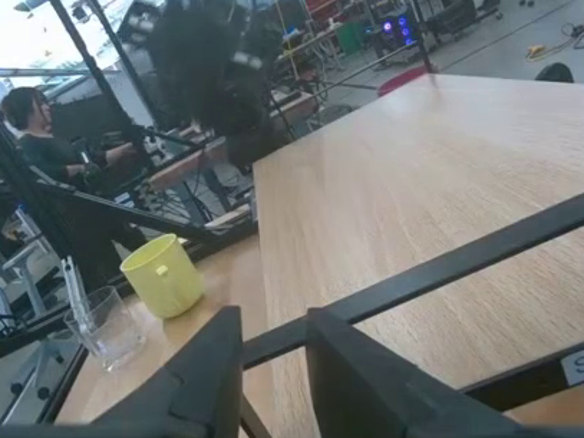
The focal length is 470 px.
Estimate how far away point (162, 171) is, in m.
2.02
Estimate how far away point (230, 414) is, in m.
0.08
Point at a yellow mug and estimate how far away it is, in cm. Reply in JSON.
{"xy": [158, 269], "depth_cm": 59.0}
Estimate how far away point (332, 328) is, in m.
0.10
